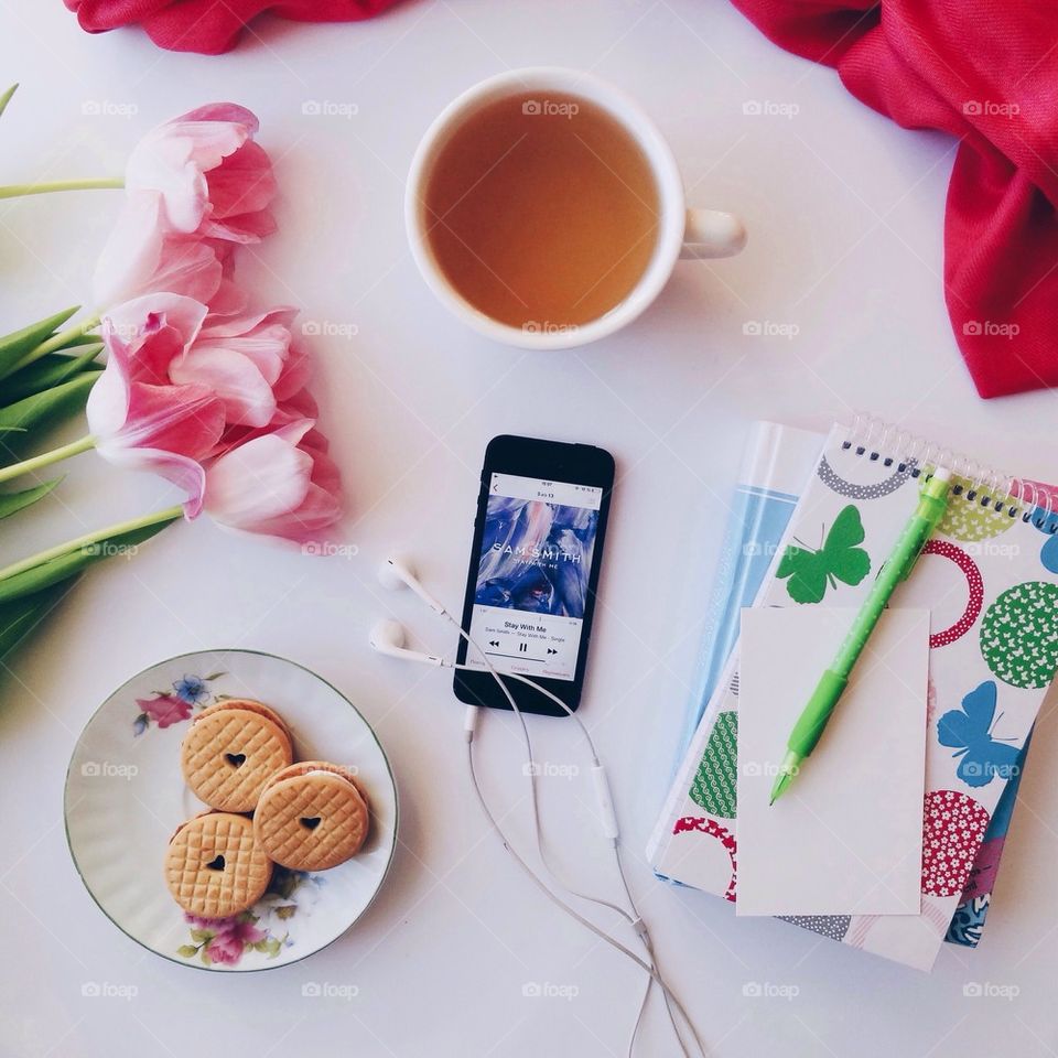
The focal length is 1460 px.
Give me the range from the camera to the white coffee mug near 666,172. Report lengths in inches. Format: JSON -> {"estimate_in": 22.4}
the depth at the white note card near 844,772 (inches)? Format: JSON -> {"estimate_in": 24.0}
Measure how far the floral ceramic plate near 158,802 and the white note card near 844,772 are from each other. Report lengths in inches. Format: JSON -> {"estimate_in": 11.6}
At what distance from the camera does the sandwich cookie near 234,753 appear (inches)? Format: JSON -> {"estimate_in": 24.3}
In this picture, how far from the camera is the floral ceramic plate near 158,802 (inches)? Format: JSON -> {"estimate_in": 24.9}
